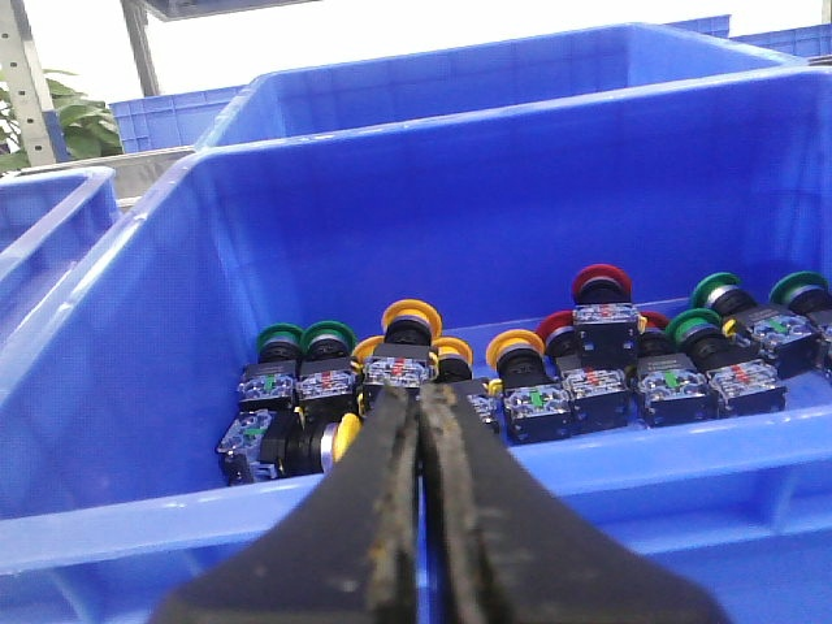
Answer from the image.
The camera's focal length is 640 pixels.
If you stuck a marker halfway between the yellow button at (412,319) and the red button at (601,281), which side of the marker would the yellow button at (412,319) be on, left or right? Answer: left
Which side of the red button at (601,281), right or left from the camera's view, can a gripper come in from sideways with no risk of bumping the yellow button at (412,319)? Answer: right
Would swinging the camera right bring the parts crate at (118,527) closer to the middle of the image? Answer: no
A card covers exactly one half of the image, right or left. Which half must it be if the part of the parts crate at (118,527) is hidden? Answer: left
